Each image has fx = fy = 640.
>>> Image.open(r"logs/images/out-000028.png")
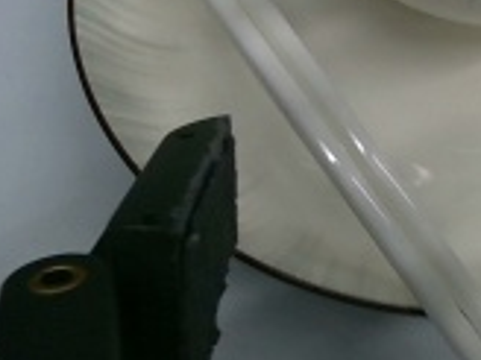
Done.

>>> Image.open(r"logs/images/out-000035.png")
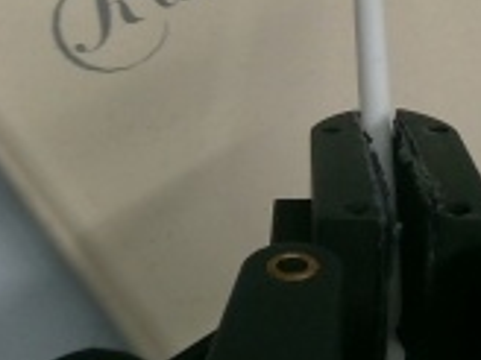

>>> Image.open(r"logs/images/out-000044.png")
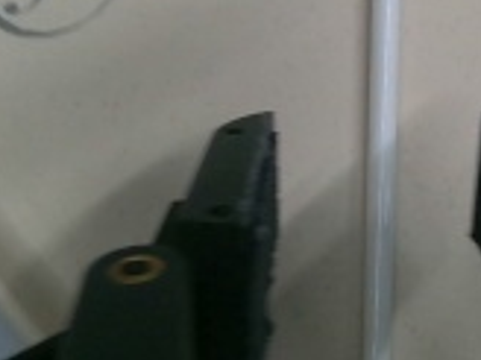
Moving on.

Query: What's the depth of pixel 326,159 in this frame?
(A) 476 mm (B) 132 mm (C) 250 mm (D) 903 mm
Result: B
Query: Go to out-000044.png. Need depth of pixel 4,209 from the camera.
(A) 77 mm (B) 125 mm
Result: B
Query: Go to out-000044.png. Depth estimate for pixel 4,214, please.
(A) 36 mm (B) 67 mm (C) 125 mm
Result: C
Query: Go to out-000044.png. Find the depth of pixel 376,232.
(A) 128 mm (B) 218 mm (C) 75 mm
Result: A
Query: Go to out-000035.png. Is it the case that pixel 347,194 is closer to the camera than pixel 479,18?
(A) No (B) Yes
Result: B
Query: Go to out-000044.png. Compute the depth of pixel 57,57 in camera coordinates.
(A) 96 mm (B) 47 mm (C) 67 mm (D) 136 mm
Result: D
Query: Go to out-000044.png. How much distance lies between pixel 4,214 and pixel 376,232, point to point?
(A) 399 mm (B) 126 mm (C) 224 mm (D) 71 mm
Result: D
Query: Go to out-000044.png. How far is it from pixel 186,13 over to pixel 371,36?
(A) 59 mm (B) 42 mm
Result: B
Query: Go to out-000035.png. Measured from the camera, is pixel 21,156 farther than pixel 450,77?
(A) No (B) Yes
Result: A
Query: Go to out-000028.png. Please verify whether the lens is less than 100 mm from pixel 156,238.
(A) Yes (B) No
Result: A
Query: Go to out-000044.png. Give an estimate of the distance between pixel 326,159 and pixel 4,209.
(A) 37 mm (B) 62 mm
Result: B
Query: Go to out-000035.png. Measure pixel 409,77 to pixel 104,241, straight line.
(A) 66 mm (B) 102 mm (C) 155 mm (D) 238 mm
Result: B
